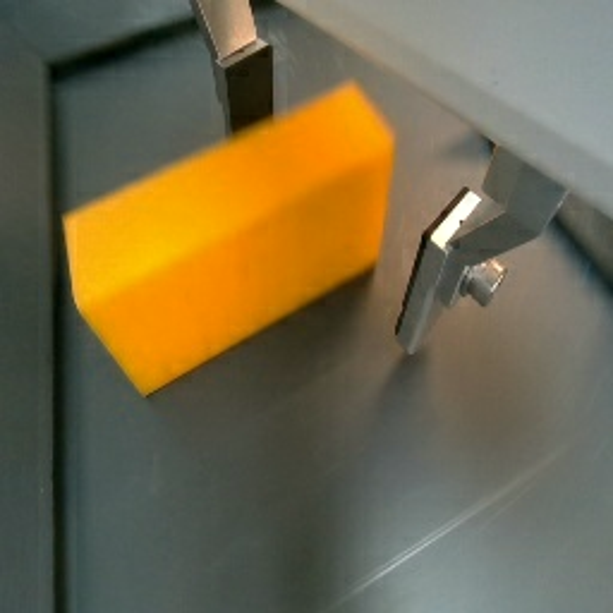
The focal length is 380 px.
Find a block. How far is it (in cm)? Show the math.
Location: (173, 269)
Endpoints: (84, 315), (390, 162)
Size in pixels = √((390 − 84)² + (315 − 162)²) = 342 px
Actual size ≈ 9.8 cm
Distance from the camera = focal length × actual size / size in pixels = 380 × 9.8 / 342 = 10.9 cm
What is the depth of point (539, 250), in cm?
15.8
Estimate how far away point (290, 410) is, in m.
0.134
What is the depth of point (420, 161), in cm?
18.4
